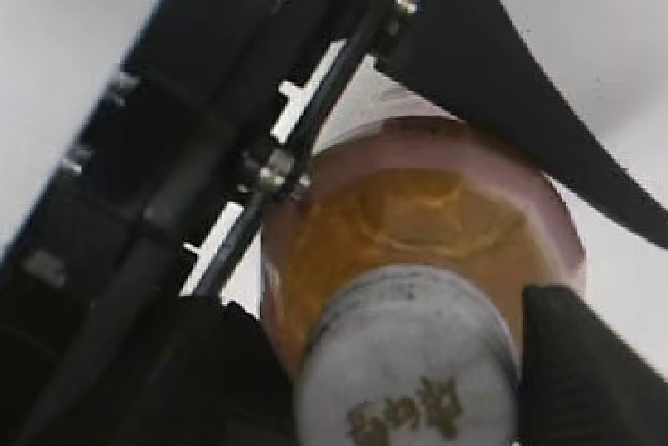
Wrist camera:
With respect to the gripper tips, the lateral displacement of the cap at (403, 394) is 0.3 cm right.
